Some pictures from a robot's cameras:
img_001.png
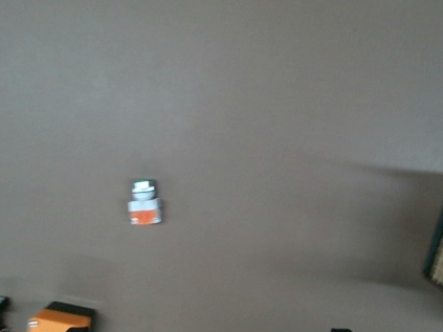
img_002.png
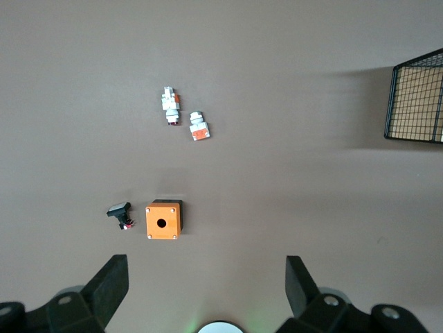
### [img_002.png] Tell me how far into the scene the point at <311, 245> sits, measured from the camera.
about 66.3 centimeters

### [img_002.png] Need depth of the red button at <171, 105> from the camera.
about 59.9 centimeters

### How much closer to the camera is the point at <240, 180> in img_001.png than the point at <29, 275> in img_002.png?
14.3 centimeters

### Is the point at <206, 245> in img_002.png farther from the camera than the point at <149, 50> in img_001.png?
yes

